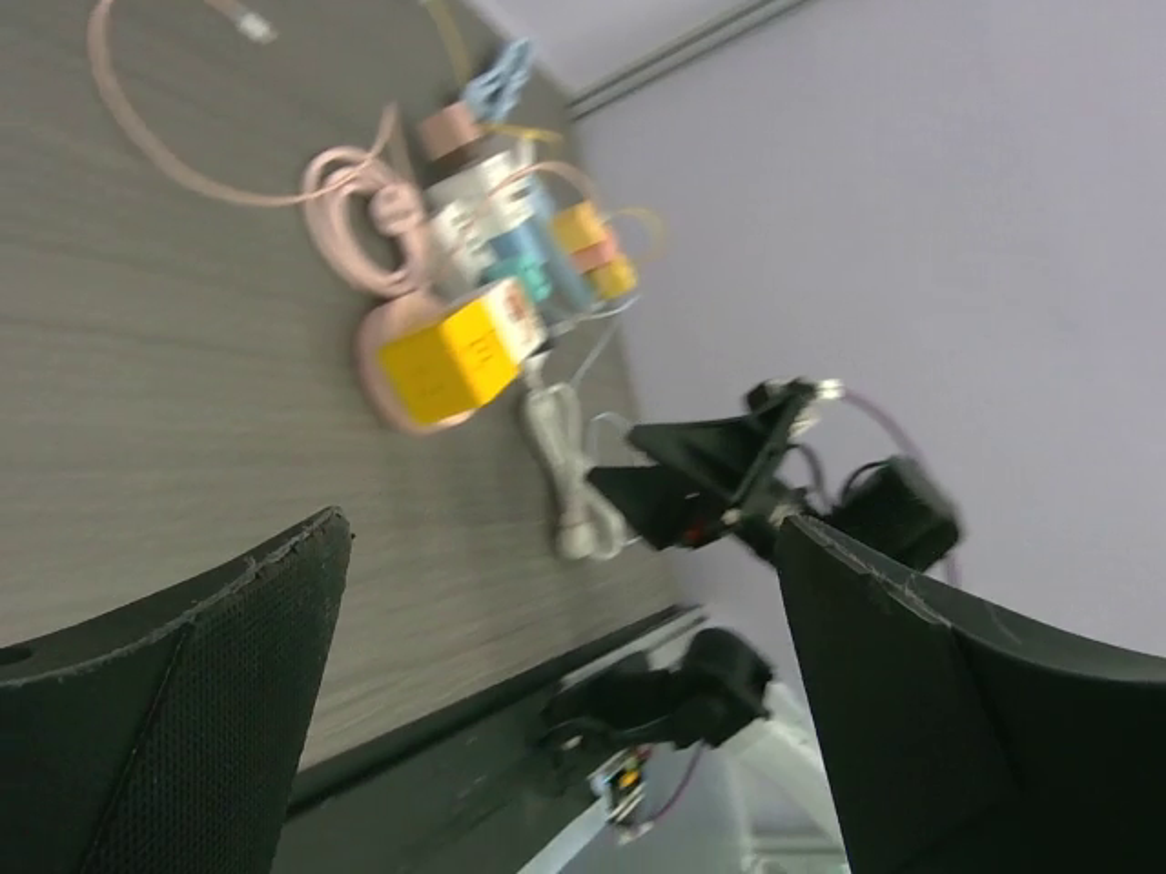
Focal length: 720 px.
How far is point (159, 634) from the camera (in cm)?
8.4
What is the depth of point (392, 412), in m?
0.487
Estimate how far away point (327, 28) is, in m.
0.544
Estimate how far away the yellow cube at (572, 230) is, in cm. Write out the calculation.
Actual size ≈ 4.9 cm
Endpoints: (556, 239), (598, 218)
Apparent size = sqrt((598 - 556)^2 + (239 - 218)^2) = 47 px
Distance = focal length * actual size / apparent size = 720 * 4.9 / 47 = 75.1 cm
